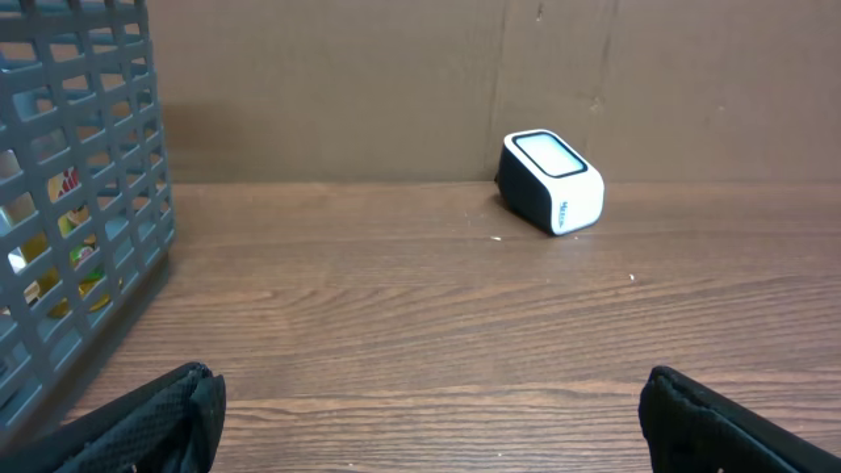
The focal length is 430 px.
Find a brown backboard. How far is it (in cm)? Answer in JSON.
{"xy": [329, 91], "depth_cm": 56.4}
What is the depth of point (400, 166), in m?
0.623
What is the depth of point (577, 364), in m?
0.328
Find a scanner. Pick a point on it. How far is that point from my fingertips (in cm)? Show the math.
Where the fingertips would meet: pixel (417, 388), depth ~ 9.5 cm
Scanner: pixel (552, 183), depth ~ 47.7 cm
Forward = object depth - fingertip depth = 47.7 - 9.5 = 38.2 cm
Right of the fingertips ~ 14.6 cm
Down from the fingertips ~ -9.4 cm
Total distance = sqrt(forward**2 + right**2 + down**2) = sqrt(38.2**2 + 14.6**2 + (-9.4)**2) = 42.0 cm
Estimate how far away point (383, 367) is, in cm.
31.9
